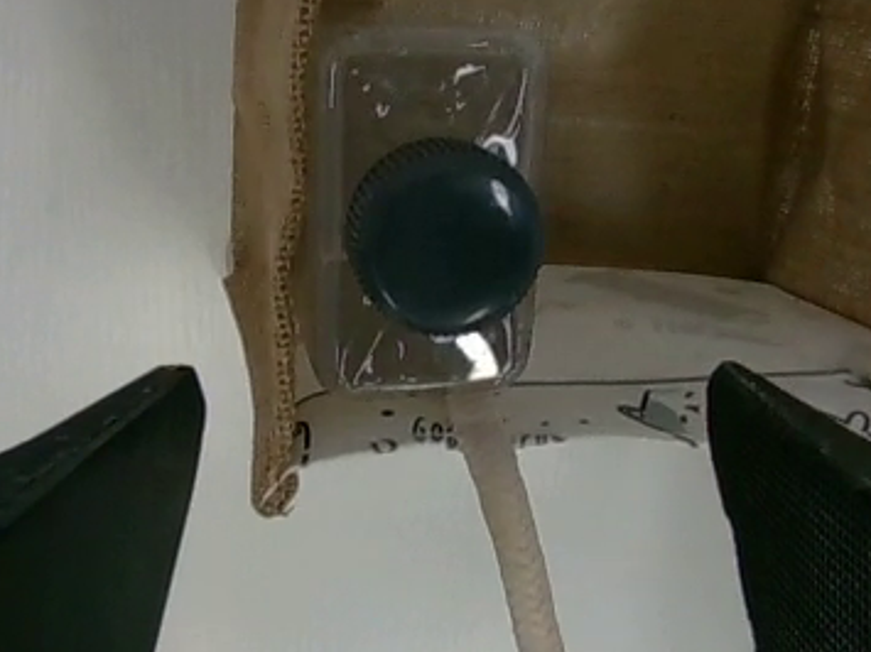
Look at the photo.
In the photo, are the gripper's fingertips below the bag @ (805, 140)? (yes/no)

yes

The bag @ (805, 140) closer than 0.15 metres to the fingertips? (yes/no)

no

